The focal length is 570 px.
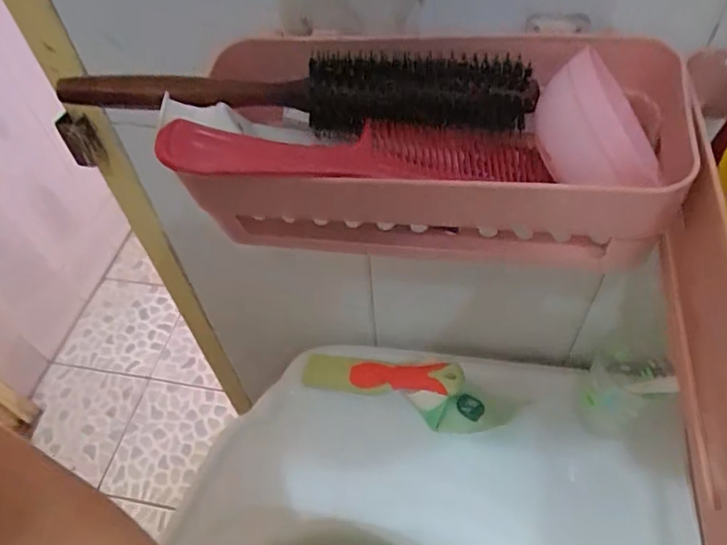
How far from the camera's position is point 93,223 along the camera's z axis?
1.547 m

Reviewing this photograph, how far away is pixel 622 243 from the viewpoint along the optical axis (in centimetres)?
27.7

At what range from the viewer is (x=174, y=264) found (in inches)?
23.04

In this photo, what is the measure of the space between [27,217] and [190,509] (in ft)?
3.891

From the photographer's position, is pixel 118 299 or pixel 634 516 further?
pixel 118 299

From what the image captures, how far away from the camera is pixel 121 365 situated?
152.0cm

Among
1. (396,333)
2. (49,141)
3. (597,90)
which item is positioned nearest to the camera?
(597,90)

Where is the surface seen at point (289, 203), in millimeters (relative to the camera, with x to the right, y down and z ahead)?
(-39, -36, 298)

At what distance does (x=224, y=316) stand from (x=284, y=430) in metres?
0.166

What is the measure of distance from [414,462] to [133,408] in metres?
1.147

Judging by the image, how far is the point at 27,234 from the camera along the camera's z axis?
4.664 feet

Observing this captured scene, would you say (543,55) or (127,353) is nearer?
(543,55)

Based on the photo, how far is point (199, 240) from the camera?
532mm

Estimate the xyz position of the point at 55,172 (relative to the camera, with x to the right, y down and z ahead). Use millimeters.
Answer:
(-777, -252, 1427)

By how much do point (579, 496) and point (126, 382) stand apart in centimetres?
129.8

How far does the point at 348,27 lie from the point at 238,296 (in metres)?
0.333

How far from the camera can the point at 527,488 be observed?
48.3 centimetres

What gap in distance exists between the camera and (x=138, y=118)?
42.2 centimetres

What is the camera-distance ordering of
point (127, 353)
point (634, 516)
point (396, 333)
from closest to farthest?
point (634, 516) < point (396, 333) < point (127, 353)

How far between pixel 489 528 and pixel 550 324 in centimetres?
18.8

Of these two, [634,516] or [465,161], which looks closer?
[465,161]

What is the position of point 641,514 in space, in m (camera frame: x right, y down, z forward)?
(0.220, 0.191, 0.448)

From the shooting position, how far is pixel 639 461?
454mm
